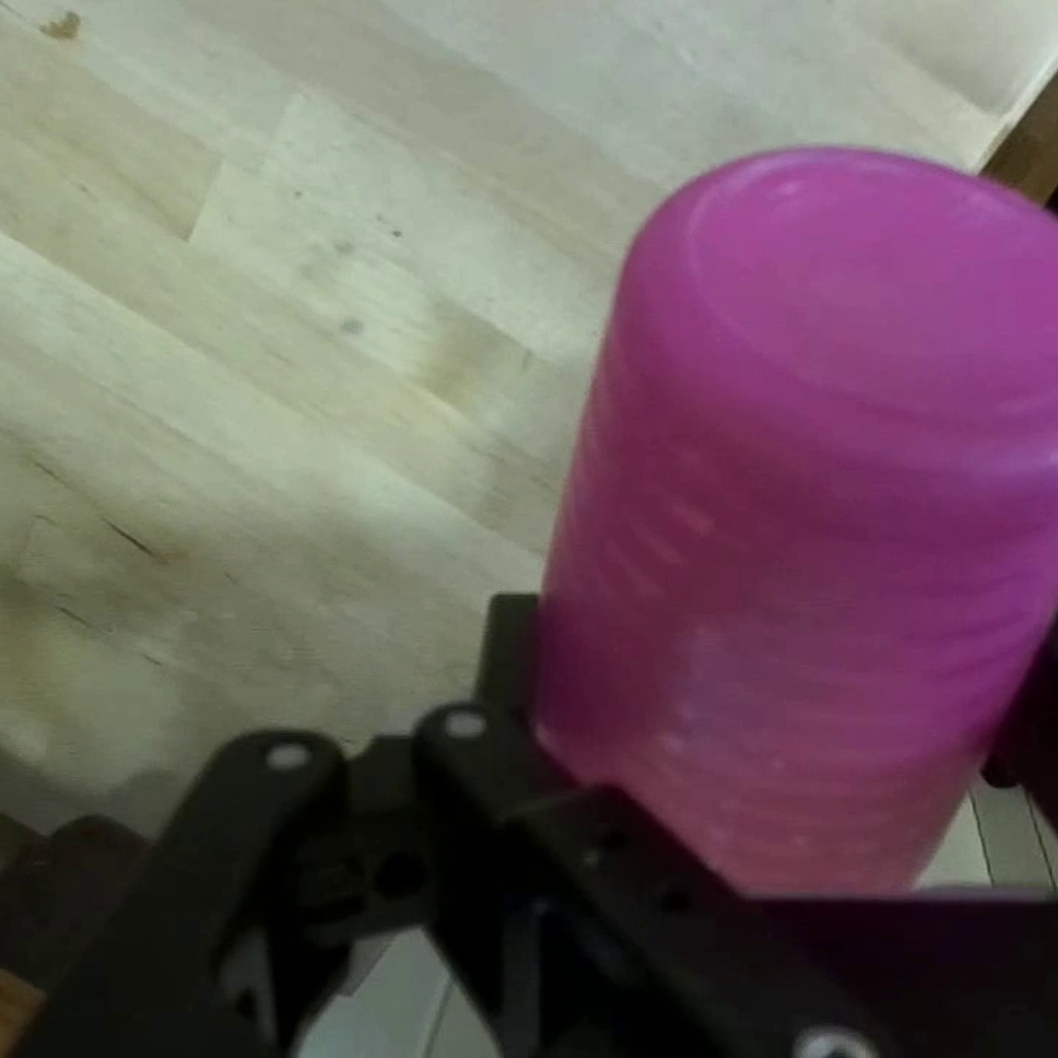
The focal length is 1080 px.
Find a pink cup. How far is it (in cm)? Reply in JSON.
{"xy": [875, 379], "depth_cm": 11.2}
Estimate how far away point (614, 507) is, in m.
0.129
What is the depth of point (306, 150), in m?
0.244
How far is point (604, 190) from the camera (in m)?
0.238
